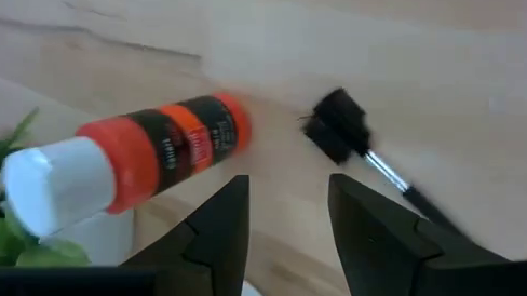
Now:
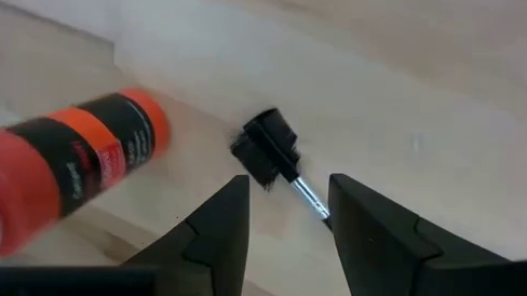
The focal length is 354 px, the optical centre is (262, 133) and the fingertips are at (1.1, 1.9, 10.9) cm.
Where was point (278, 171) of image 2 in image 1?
[350, 147]
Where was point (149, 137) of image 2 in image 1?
[232, 127]
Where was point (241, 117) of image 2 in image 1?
[311, 101]
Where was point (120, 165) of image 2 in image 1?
[207, 147]
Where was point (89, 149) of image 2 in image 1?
[181, 130]
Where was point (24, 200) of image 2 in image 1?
[133, 166]
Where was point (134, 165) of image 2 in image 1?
[221, 150]
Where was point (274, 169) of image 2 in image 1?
[346, 145]
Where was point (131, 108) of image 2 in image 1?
[217, 104]
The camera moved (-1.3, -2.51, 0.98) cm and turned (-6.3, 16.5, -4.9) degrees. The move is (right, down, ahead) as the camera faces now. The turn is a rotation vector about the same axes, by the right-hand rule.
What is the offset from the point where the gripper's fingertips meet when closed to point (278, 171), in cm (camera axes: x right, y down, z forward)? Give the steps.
In image 1: (350, 147)
Lens distortion: small
Corrected for the turn = (350, 147) rotated by (6.3, -16.5, 4.9) degrees = (247, 111)
Parallax in y = 111 − 171 = -60 px
Pixels from centre = 111 − 133 = -22 px
Depth = (focal length × move down − pixels from centre × move ahead) ÷ parallax = (354 × (-2.51) − (-22) × 0.98) ÷ (-60) = (-888.54 − (-21.56)) ÷ (-60) = -866.98 ÷ (-60) = 14.4 cm
Right of the camera = (x − centre x) × depth ÷ focal length = (278 − 262) × 14.4 ÷ 354 = 0.7 cm
Down from the camera = (y − centre y) × depth ÷ focal length = (171 − 133) × 14.4 ÷ 354 = 1.5 cm
From the fingertips = (right, down, depth) − fingertips = (0.7, 1.5, 14.4) − (1.1, 1.9, 10.9) = (-0.4, -0.4, 3.5) cm
Between the fingers? no
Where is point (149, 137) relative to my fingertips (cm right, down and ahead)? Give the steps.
In image 1: (232, 127)
Lens distortion: small
Corrected for the turn = (232, 127) rotated by (6.3, -16.5, 4.9) degrees = (125, 78)
Parallax in y = 78 − 137 = -59 px
Pixels from centre = 78 − 133 = -55 px
Depth = (focal length × move down − pixels from centre × move ahead) ÷ parallax = (354 × (-2.51) − (-55) × 0.98) ÷ (-59) = (-888.54 − (-53.9)) ÷ (-59) = -834.64 ÷ (-59) = 14.1 cm
Right of the camera = (x − centre x) × depth ÷ focal length = (149 − 262) × 14.1 ÷ 354 = -4.5 cm
Down from the camera = (y − centre y) × depth ÷ focal length = (137 − 133) × 14.1 ÷ 354 = 0.2 cm
From the fingertips = (right, down, depth) − fingertips = (-4.5, 0.2, 14.1) − (1.1, 1.9, 10.9) = (-5.6, -1.7, 3.2) cm
Between the fingers? no
